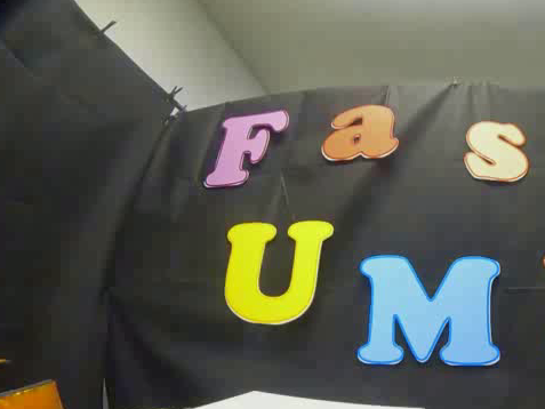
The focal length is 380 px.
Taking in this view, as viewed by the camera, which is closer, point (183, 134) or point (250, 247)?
point (250, 247)

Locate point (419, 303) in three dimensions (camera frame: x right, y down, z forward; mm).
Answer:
(347, 268, 792)

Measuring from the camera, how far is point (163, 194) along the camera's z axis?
4.391 ft

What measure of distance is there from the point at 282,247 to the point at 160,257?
45.4 centimetres

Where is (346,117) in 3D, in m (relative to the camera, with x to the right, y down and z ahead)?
(0.219, -0.327, 1.176)

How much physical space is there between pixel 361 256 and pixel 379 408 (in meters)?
0.438

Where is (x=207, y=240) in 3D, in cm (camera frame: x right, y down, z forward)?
(-20.6, 11.4, 114.5)

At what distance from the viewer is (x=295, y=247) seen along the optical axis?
1005 mm

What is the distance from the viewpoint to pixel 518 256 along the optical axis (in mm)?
738

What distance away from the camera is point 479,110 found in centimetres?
101.1

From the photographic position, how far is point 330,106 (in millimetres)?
1233

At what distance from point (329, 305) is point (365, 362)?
0.186 metres

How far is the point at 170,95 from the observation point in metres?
1.561

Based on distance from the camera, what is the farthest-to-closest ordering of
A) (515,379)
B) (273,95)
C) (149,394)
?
(273,95) > (149,394) > (515,379)

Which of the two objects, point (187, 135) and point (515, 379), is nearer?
point (515, 379)

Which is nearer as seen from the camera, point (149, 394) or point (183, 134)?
point (149, 394)

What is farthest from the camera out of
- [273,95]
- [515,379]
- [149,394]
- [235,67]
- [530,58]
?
[235,67]

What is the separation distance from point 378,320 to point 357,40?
7.234 feet

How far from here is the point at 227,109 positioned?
1.436 metres

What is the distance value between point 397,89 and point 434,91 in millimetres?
129

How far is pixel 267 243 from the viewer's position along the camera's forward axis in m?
1.048

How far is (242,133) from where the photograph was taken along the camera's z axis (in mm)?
1313

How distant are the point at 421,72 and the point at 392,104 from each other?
1.522m
